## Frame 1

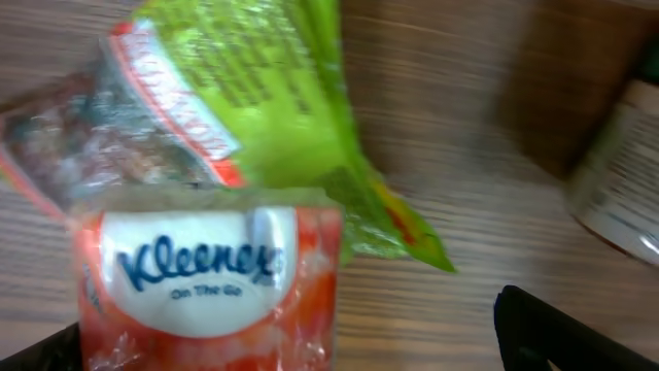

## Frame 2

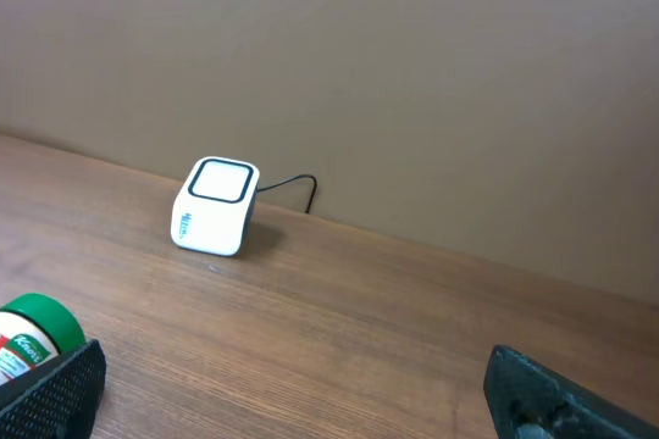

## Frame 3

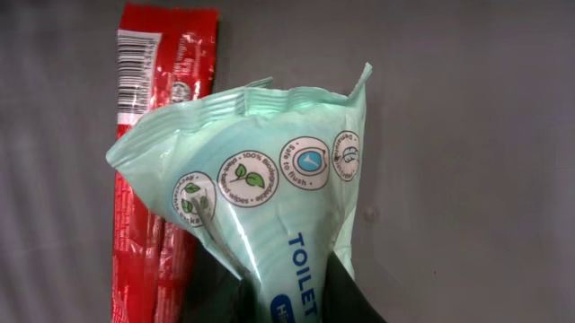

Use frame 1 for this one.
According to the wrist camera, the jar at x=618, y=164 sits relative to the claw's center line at 1.0 inches up.
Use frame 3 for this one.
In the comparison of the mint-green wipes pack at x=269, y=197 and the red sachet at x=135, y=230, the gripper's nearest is the mint-green wipes pack.
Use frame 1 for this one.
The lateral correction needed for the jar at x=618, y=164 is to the right.
